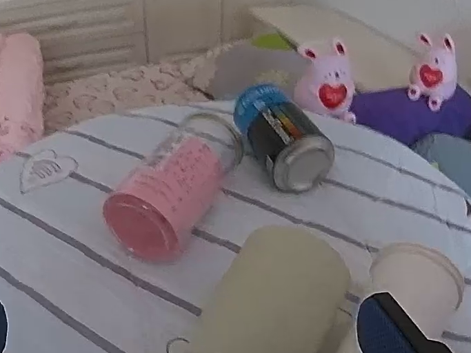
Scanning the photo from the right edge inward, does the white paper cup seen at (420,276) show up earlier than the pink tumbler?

Yes.

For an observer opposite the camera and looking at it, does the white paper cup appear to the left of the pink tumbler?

Yes.

